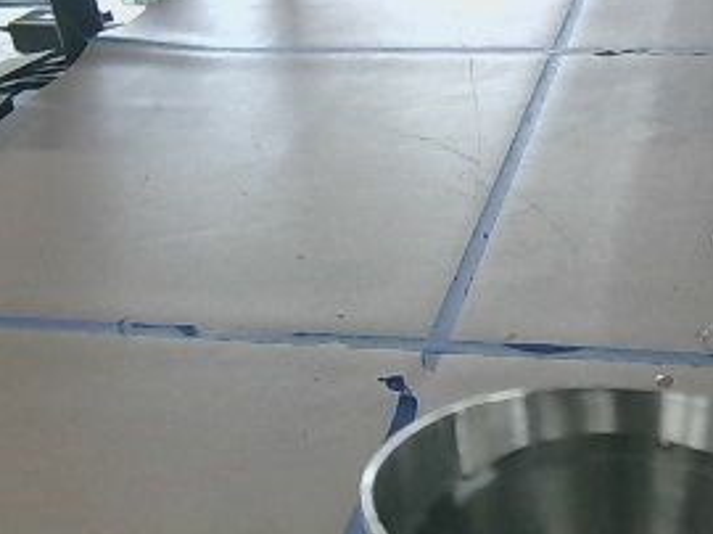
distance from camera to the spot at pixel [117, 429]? The camera is 63.4 cm from the spot at pixel [117, 429].
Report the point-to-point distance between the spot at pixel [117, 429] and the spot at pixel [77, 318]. Estimated: 12.1 cm.
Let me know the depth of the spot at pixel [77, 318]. I'd estimate 73.6 cm.
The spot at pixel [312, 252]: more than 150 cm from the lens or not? no
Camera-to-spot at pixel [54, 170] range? 93.0 cm or so.
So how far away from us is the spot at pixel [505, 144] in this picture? It's 86.4 cm away.
